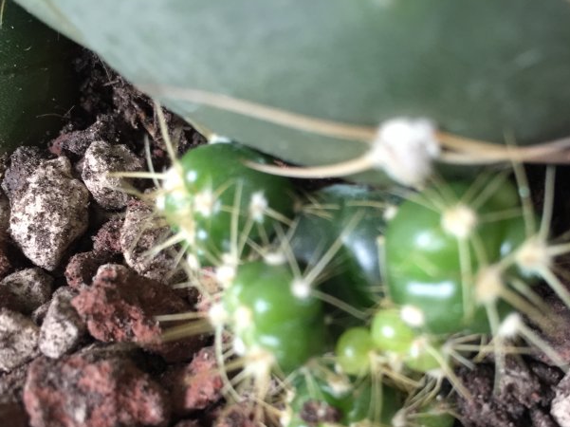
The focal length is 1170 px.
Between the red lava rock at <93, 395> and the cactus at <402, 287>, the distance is 0.032 m.
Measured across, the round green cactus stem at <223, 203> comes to 0.012 m.
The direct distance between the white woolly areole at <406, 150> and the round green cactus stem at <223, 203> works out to 0.021 m.
